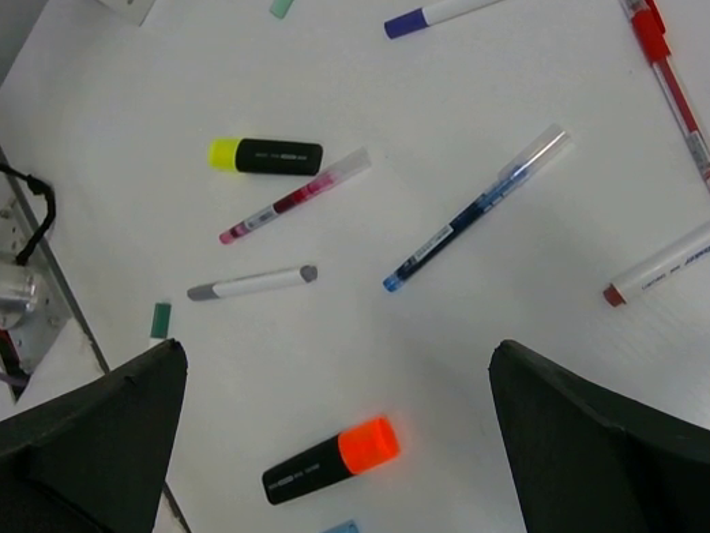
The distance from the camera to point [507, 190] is 318 millimeters.
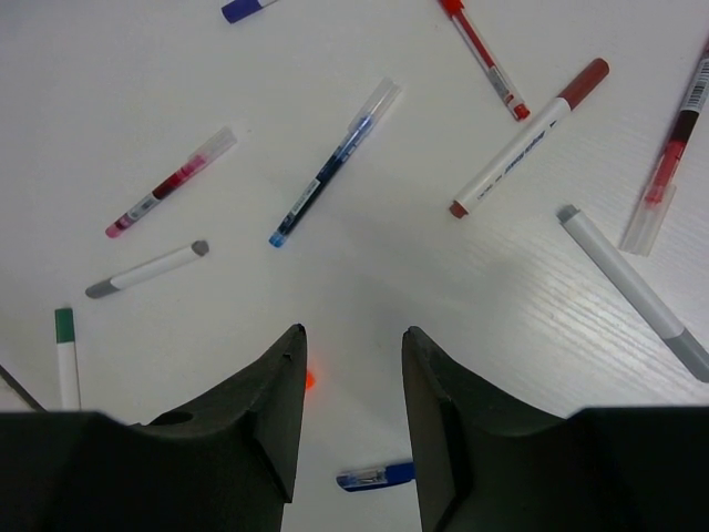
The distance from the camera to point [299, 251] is 317 millimeters.
